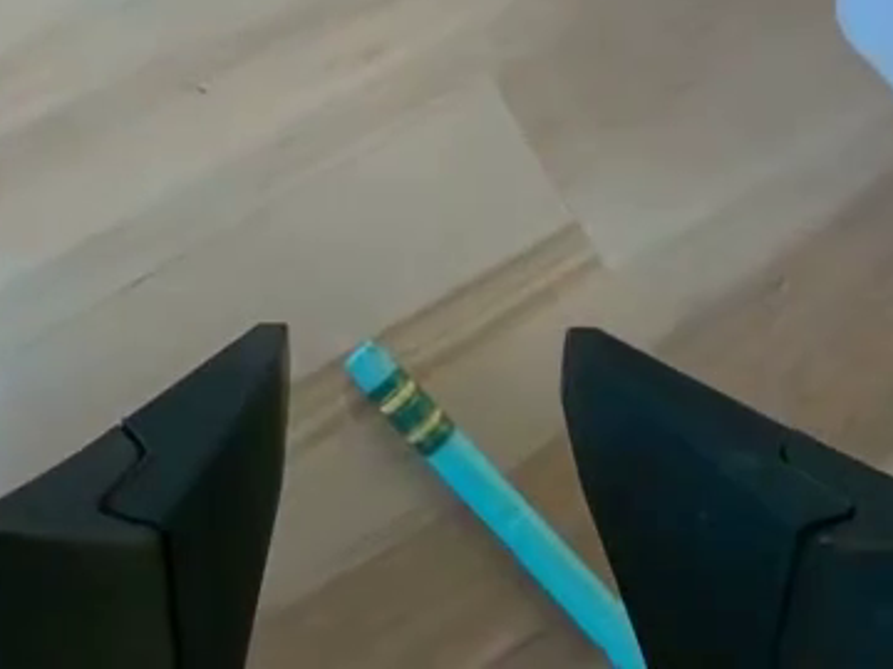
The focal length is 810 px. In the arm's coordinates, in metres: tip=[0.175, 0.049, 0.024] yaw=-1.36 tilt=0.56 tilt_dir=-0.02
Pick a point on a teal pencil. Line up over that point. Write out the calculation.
Teal pencil: at (413, 410)
Where the gripper would land: (403, 373)
Gap right in the image ≈ 0.002 m
Gap up in the image ≈ -0.006 m
Image right, in the arm's axes = (cos(yaw), sin(yaw)) = (cos(-1.36), sin(-1.36)) = (0.209, -0.978)
Image up, in the arm's axes = (-sin(yaw), cos(yaw)) = (0.978, 0.209)
Move = gap right × image right + gap up × image up = 0.002 × (0.209, -0.978) + (-0.006) × (0.978, 0.209) = (-0.005, -0.003) m
Target = tip + move = (0.175, 0.049) + (-0.005, -0.003) = (0.170, 0.046) m
Distance to move = √((-0.005)² + (-0.003)²) = 0.006 m
Lined up before moving (within 0.02 m)? 0.006 < 0.02, so yes
